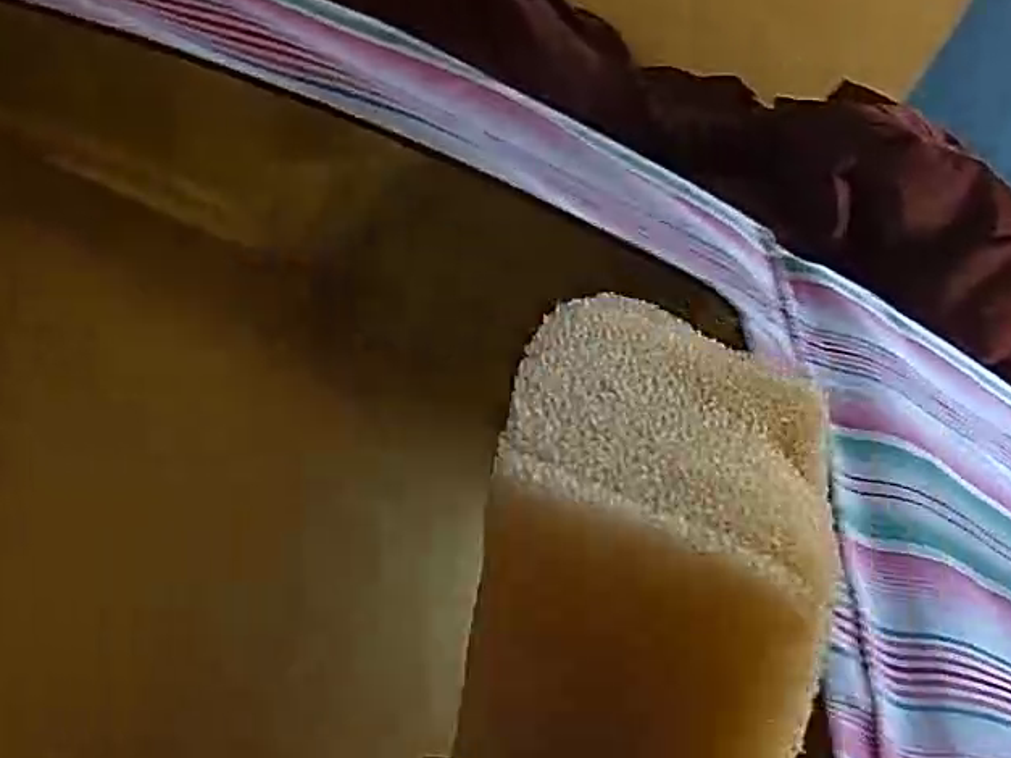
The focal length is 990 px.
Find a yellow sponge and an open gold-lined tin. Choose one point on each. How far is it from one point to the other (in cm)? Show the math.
Yellow sponge: pixel (655, 621), depth: about 8.3 cm
Open gold-lined tin: pixel (2, 299), depth: about 21.7 cm
Offset across the image: about 16.8 cm
Depth offset = 21.7 - 8.3 = 13.4 cm
Distance = sqrt(offset across the image^2 + depth offset^2) = sqrt(16.8^2 + 13.4^2) = 21.5 cm
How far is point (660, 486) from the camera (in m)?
0.084
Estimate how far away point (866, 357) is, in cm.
45.5
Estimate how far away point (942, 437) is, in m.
0.443
